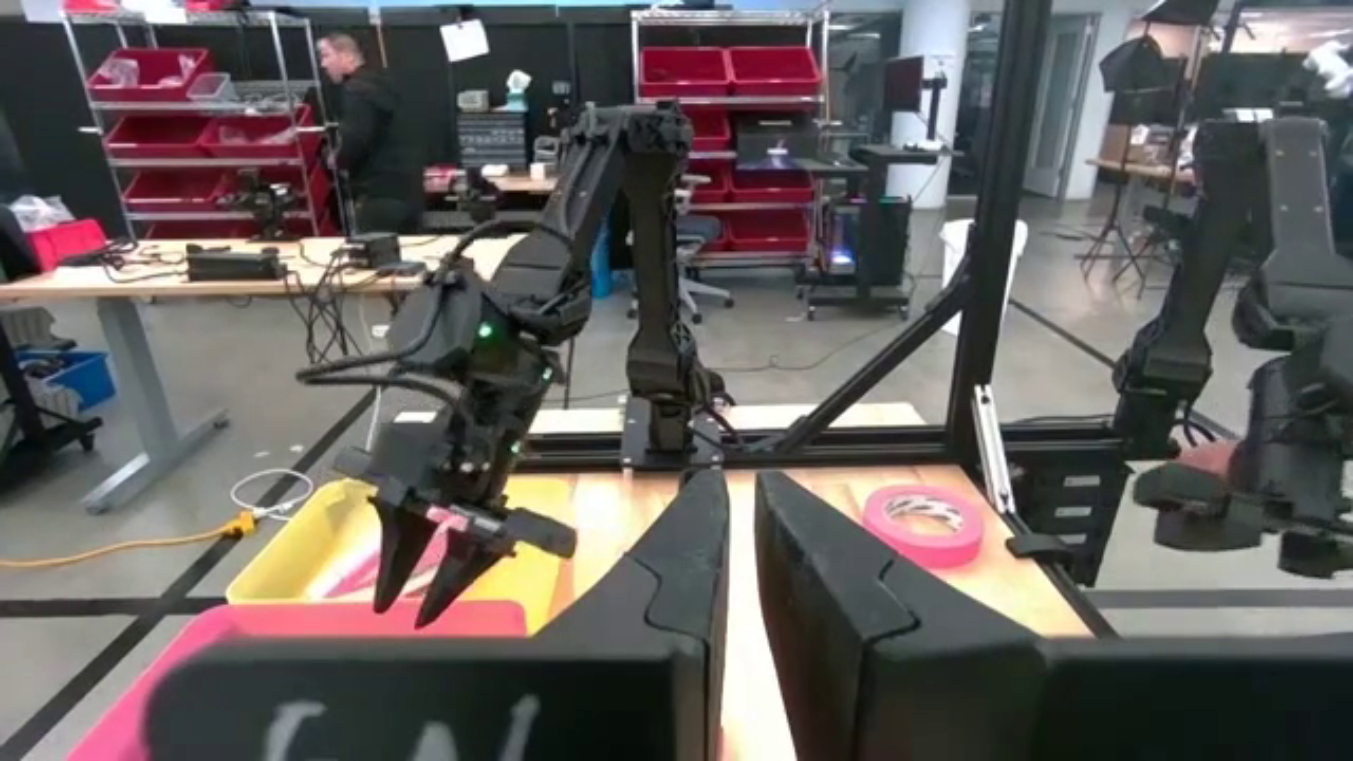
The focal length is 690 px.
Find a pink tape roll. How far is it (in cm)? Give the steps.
Position in the image: (937, 550)
Edge pixels: (863, 514), (981, 537)
Apparent size = √((981 − 863)² + (537 − 514)²) = 120 px
Actual size ≈ 11.6 cm
Distance = focal length × actual size ÷ apparent size = 690 × 11.6 ÷ 120 = 66.7 cm
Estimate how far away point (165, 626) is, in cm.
182.1
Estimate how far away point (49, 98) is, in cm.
370.8
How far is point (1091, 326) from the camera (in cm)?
369.2
